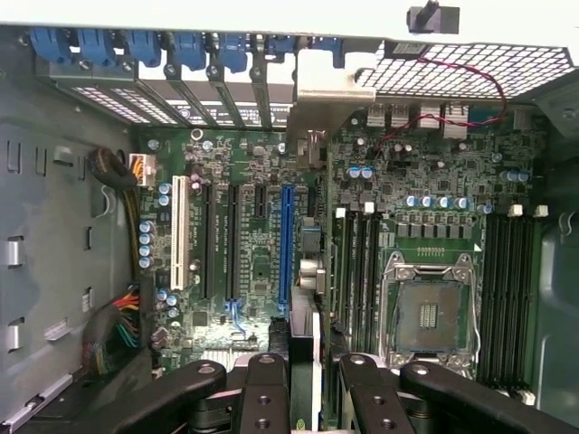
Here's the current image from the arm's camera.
Point (497, 378) appears at a camera distance of 28.4 centimeters.
Of point (365, 415) and point (295, 174), the camera is farther from point (295, 174).
Judging by eye, point (18, 304) is 16.2 centimeters from the camera.
The range from the camera to point (247, 209) is 27.8 centimeters.
Comparing point (510, 289) and point (169, 410), the smaller distance from the camera belongs to point (169, 410).
